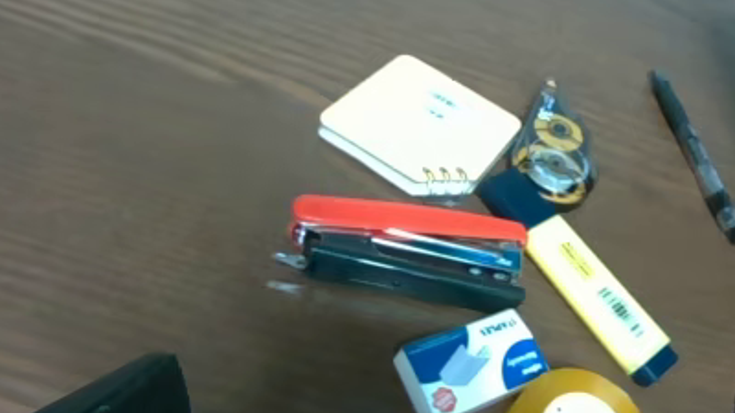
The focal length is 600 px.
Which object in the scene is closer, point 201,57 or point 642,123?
point 201,57

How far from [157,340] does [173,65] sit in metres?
0.149

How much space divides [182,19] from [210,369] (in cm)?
20.2

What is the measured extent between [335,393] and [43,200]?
0.456 ft

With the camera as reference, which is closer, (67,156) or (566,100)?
(67,156)

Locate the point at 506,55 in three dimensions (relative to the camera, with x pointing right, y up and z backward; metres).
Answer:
(0.090, 0.097, -0.373)

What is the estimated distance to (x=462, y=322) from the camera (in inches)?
9.86

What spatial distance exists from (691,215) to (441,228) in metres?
0.161

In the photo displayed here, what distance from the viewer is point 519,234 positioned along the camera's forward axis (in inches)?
10.21

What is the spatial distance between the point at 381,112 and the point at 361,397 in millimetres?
140

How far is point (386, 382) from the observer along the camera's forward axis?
23.0 cm

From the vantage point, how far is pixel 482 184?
29.0 centimetres

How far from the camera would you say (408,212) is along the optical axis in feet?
0.834

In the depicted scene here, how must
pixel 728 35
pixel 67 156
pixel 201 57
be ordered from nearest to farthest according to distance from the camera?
pixel 67 156
pixel 201 57
pixel 728 35

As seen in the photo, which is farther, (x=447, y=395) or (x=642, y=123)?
(x=642, y=123)

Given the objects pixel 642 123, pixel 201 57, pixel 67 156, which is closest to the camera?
pixel 67 156

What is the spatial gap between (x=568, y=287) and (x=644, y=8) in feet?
1.011

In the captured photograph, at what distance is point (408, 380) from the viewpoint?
221 mm

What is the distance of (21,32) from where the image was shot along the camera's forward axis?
31.1cm

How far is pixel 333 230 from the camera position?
9.66 inches

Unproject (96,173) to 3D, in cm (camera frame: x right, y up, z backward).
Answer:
(-11.2, 1.4, -26.8)

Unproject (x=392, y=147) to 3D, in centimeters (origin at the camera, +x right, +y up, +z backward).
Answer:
(1.3, 2.8, -28.8)

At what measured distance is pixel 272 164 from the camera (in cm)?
28.6
